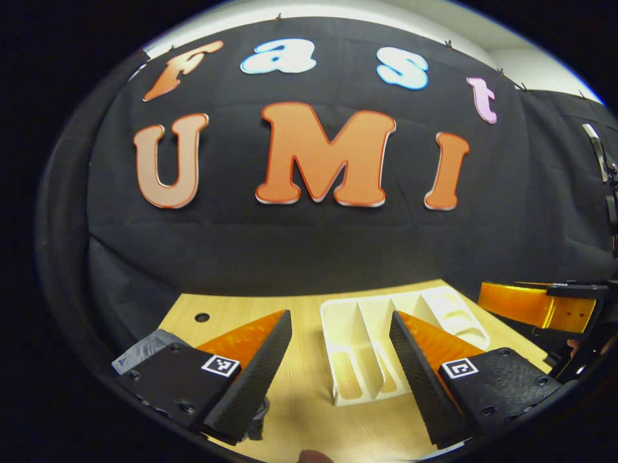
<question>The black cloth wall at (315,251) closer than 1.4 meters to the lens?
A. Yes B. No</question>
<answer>A.</answer>
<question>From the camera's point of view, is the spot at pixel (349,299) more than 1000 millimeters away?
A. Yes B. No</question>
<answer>B.</answer>
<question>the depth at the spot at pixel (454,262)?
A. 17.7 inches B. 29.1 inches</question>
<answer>B.</answer>
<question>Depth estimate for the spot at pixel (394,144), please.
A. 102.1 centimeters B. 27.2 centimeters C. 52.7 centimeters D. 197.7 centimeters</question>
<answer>C.</answer>
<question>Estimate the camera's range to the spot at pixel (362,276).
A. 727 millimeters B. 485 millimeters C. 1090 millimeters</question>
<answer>A.</answer>
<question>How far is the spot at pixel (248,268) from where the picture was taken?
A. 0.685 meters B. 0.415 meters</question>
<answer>A.</answer>
